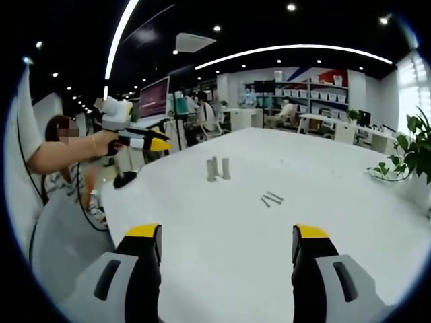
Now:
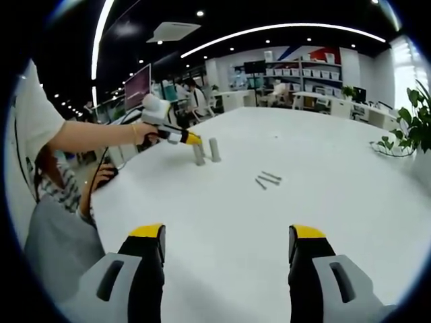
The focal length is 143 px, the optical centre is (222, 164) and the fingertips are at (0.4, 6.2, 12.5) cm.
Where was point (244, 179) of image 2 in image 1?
[249, 197]
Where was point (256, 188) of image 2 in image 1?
[260, 206]
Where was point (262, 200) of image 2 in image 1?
[266, 218]
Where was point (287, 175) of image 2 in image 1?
[289, 196]
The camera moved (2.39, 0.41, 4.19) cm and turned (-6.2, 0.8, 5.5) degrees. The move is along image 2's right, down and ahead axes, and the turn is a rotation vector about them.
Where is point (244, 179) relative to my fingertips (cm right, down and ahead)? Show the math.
Same point in image 1: (249, 197)
Lens distortion: small
Without the rotation = (249, 197) rotated by (6.2, -0.8, -5.5) degrees = (249, 178)
Disparity in x = 249 - 244 = 5 px, too small to triangulate
Depth ≈ 30.9 cm
Right of the camera = (x - centre x) · depth / focal length = (244 - 222) · 30.9 / 143 = 4.8 cm
Down from the camera = (y - centre y) · depth / focal length = (179 - 164) · 30.9 / 143 = 3.2 cm
Offset = (right, down, depth) - fingertips = (4.8, 3.2, 30.9) - (0.4, 6.2, 12.5) = (4.4, -3.0, 18.4) cm
Between the fingers? no
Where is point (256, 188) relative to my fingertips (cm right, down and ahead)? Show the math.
Same point in image 1: (260, 206)
Lens distortion: small
Without the rotation = (260, 206) rotated by (6.2, -0.8, -5.5) degrees = (260, 186)
Disparity in x = 260 - 256 = 4 px, too small to triangulate
Depth ≈ 27.7 cm
Right of the camera ≈ 6.7 cm
Down from the camera ≈ 4.8 cm
Offset = (right, down, depth) - fingertips = (6.7, 4.8, 27.7) - (0.4, 6.2, 12.5) = (6.3, -1.4, 15.2) cm
Between the fingers? no
